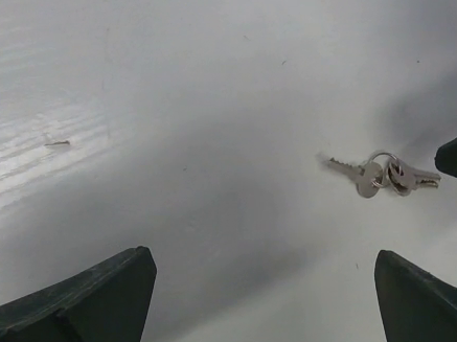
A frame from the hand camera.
the key at (362, 175) offset left or right of the fingertips (centimeters; positive means right): 5.0
jaw tips to the key at (362, 175) forward along the gripper's pointing direction (centimeters): 7.3
